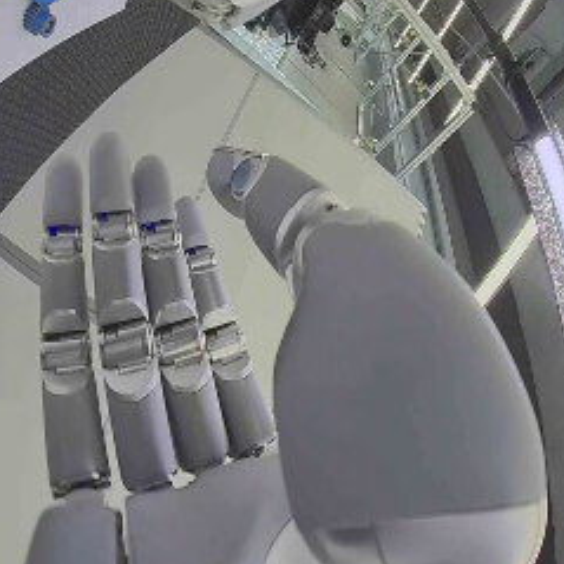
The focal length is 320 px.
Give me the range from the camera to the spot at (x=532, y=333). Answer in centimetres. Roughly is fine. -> It's about 164 centimetres away.
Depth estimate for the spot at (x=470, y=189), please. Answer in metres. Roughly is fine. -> About 2.34 metres.
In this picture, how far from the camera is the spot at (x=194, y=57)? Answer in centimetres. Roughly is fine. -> 115 centimetres, roughly.
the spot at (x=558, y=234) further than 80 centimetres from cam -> no
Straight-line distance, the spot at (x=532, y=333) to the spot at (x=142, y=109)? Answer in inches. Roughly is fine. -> Around 93 inches.
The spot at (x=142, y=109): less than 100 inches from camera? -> yes
